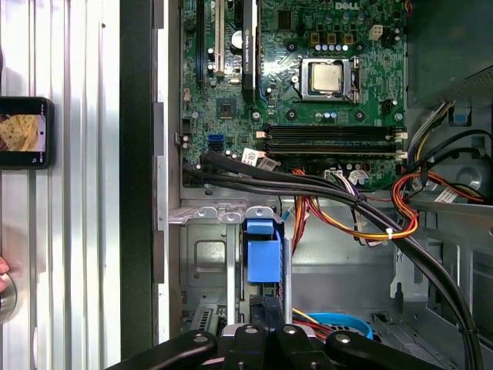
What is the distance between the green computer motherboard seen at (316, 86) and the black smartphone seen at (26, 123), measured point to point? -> 31.8 cm.
